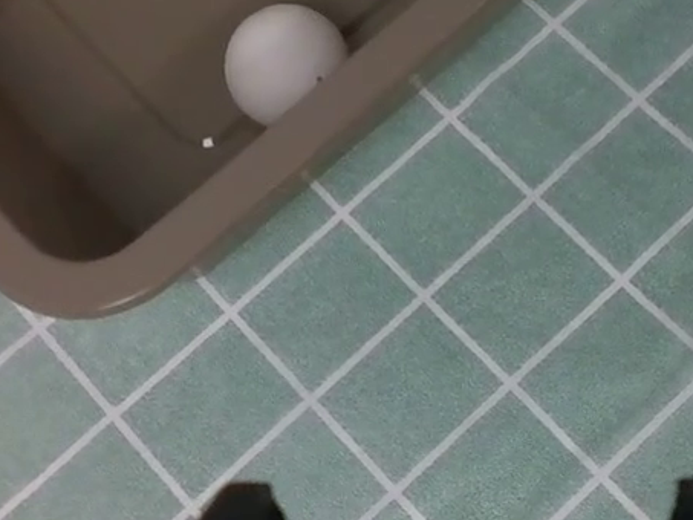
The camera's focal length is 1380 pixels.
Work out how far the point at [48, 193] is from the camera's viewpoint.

16.6in

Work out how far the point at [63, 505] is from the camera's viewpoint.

16.8in

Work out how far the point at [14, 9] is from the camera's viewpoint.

18.8in

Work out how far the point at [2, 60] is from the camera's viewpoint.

18.6in

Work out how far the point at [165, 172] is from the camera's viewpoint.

17.7in

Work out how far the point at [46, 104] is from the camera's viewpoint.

18.3in

